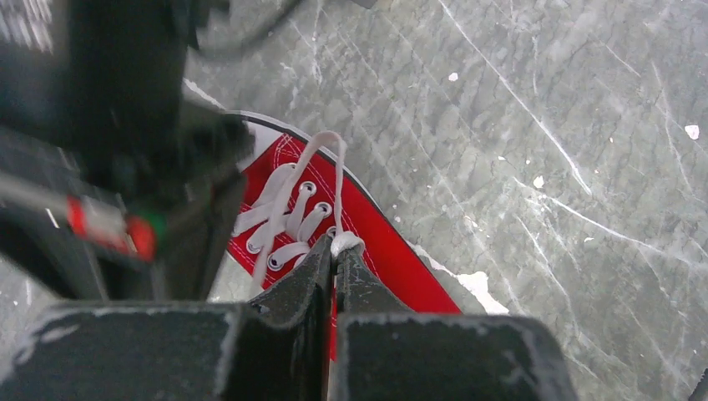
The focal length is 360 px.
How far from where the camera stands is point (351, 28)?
0.906ft

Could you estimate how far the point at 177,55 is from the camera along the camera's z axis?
0.101 meters

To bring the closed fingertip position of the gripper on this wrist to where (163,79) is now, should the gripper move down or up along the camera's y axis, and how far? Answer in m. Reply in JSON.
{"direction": "up", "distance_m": 0.052}

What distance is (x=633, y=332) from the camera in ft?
0.701

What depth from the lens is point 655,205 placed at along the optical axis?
228 mm

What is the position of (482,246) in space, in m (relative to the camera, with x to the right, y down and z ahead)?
(0.083, 0.028, 0.232)

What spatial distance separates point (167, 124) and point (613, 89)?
0.919 ft

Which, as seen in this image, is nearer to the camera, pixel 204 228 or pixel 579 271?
pixel 204 228

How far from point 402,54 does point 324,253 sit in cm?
19.8

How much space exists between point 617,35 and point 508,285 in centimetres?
19.7

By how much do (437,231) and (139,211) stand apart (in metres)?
0.185

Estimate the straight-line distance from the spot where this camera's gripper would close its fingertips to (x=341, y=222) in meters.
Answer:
0.066

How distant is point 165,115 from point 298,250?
4.90 inches

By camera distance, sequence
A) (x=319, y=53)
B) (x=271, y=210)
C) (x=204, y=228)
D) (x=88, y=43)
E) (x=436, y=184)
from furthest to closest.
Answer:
(x=319, y=53)
(x=436, y=184)
(x=271, y=210)
(x=204, y=228)
(x=88, y=43)

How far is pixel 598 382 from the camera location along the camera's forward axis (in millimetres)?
210

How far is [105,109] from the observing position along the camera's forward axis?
88mm

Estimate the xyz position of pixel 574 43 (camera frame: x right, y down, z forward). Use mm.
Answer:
(160, -115, 258)

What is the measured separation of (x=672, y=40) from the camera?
0.251 m

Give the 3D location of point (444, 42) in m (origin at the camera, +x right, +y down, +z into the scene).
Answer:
(0.068, -0.119, 0.267)

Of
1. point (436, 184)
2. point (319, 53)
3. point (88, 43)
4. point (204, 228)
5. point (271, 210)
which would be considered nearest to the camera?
point (88, 43)

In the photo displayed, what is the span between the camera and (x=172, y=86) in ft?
0.340

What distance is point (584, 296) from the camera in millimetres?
220

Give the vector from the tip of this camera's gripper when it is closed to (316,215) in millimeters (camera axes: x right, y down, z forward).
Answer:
(-16, -10, 67)

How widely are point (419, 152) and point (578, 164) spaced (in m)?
0.105

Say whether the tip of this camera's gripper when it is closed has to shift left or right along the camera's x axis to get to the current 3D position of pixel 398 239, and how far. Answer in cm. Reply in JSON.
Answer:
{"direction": "right", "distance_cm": 3.4}

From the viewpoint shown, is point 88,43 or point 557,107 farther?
point 557,107

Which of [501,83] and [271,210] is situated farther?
[501,83]
